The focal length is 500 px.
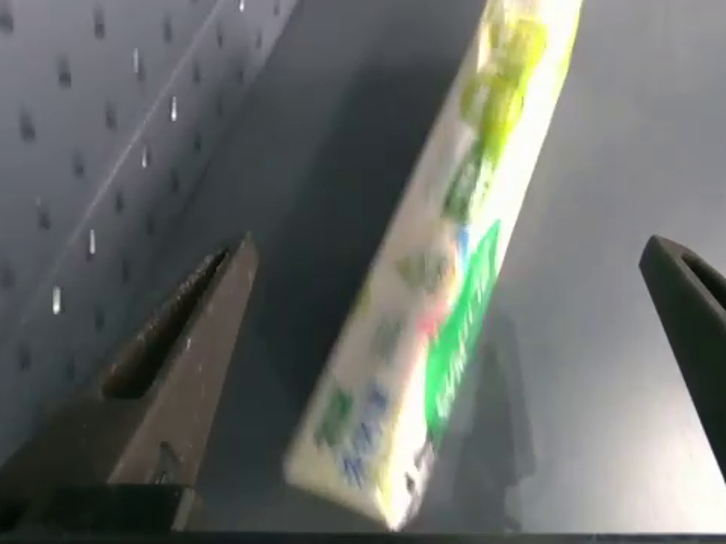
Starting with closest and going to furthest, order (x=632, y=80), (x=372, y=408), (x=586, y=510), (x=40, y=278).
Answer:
(x=372, y=408), (x=586, y=510), (x=40, y=278), (x=632, y=80)

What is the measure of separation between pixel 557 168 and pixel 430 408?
5.58 inches

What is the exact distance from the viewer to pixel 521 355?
0.668 ft

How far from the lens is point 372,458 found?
149 mm

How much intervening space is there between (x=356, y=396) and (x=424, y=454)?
0.103 ft

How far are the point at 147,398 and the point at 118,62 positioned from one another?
17.9 centimetres

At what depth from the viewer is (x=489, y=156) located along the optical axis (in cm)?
18.0

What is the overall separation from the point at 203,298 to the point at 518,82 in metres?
0.15

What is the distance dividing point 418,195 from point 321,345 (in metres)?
0.08

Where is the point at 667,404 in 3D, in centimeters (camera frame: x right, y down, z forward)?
(12.1, 5.3, 18.6)

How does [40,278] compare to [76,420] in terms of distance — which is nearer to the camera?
[76,420]

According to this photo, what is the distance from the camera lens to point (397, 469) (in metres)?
0.15

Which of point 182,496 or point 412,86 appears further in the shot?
point 412,86

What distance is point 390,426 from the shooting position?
0.497ft

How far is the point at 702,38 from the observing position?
249 mm

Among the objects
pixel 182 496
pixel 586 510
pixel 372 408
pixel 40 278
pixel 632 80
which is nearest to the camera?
pixel 182 496

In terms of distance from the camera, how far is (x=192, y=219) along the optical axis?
0.849 feet

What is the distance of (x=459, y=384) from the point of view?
20.2 cm

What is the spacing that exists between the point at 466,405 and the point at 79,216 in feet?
0.57

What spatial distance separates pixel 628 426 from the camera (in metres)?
0.19

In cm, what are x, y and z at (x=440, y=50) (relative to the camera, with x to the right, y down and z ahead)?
(4.3, -12.4, 27.6)

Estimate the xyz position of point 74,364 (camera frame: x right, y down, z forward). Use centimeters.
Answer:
(-12.7, 4.1, 23.0)

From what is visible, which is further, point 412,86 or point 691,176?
point 412,86
